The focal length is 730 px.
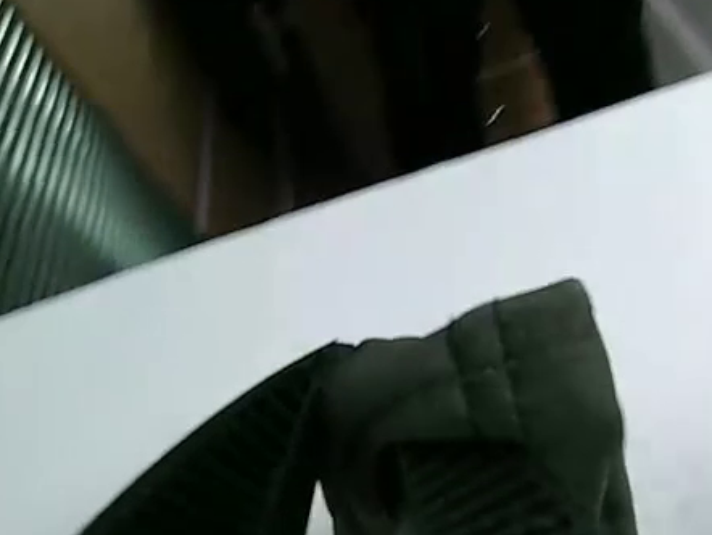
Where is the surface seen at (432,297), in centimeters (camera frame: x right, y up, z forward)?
(5.6, -2.2, 52.9)

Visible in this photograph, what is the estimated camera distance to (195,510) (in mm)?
92

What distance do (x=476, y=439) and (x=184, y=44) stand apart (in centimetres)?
176.9

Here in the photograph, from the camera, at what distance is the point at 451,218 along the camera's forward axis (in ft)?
1.88

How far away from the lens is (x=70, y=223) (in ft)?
3.65

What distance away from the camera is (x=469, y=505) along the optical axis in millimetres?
95

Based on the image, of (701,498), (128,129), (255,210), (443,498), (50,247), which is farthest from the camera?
(255,210)

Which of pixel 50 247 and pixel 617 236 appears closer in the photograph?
pixel 617 236

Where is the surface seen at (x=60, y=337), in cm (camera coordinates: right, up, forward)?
(-25.2, -6.0, 63.9)

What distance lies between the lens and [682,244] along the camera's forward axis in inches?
19.05

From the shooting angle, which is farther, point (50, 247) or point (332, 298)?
point (50, 247)

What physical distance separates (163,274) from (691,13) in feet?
5.14

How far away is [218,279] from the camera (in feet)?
2.03

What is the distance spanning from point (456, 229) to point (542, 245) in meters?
0.07

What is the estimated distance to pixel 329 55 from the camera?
136.8 centimetres

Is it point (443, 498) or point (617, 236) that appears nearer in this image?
point (443, 498)

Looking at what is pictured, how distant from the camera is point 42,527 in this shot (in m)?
0.51

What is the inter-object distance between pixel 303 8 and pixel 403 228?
85.5 centimetres

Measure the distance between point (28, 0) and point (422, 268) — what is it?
3.051 feet

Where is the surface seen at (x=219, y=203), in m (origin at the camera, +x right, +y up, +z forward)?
(-0.305, 0.143, 1.650)

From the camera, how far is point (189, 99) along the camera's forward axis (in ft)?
5.47

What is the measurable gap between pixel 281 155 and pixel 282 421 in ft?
6.24

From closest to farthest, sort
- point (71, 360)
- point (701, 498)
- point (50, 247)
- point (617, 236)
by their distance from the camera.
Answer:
point (701, 498) → point (617, 236) → point (71, 360) → point (50, 247)
